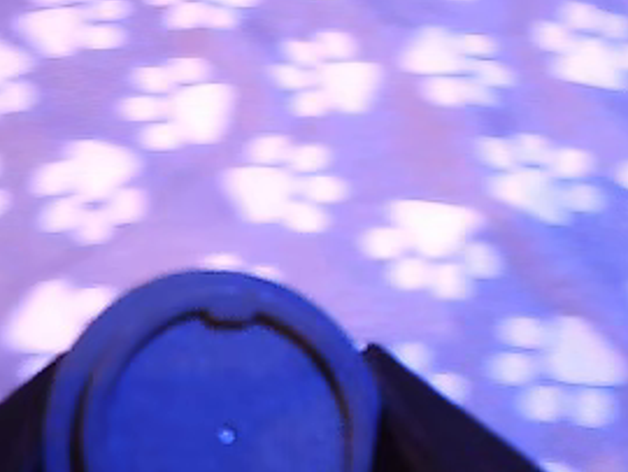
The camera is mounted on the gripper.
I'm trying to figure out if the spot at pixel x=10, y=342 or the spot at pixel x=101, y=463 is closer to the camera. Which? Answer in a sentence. Weighing the spot at pixel x=10, y=342 against the spot at pixel x=101, y=463 for camera distance, the nearer is the spot at pixel x=101, y=463.
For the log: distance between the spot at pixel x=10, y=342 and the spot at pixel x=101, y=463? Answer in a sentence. The vector from the spot at pixel x=10, y=342 to the spot at pixel x=101, y=463 has a length of 0.185 m.
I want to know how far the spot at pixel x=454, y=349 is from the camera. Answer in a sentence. From where the picture was taken, the spot at pixel x=454, y=349 is about 0.292 m away.
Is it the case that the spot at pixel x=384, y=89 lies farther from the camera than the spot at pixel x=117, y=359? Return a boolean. True
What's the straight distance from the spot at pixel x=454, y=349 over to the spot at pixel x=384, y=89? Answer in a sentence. In the real scene, the spot at pixel x=454, y=349 and the spot at pixel x=384, y=89 are separated by 0.084 m, point to point.
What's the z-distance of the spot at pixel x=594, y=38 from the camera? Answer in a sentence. In camera coordinates, the spot at pixel x=594, y=38 has a depth of 0.343 m.
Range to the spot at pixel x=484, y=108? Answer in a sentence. The distance from the camera to the spot at pixel x=484, y=108 is 0.326 m.
